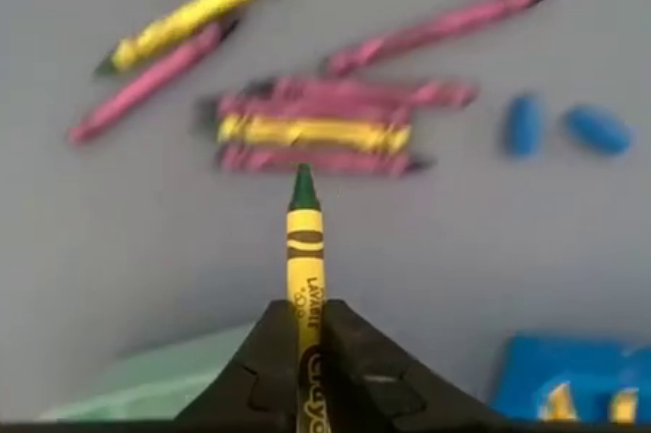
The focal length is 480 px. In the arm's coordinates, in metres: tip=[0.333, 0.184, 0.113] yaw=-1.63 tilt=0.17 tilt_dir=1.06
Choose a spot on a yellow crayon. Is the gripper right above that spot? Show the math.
Yellow crayon: at (304, 264)
Going straight down, the gripper lands at: (330, 219)
Gap right in the image ≈ -0.002 m
Gap up in the image ≈ 0.018 m (measured parallel to the ground, though from here the point appears below the landing spot)
Image right, in the arm's axes = (cos(yaw), sin(yaw)) = (cos(-1.63), sin(-1.63)) = (-0.059, -0.998)
Image up, in the arm's axes = (-sin(yaw), cos(yaw)) = (0.998, -0.059)
Move = gap right × image right + gap up × image up = -0.002 × (-0.059, -0.998) + 0.018 × (0.998, -0.059) = (0.018, 0.001) m
Goal = tip + move = (0.333, 0.184) + (0.018, 0.001) = (0.351, 0.185) m
Distance to move = √(0.018² + 0.001²) = 0.018 m
Lined up (within 0.02 m)? 0.018 < 0.02, so yes
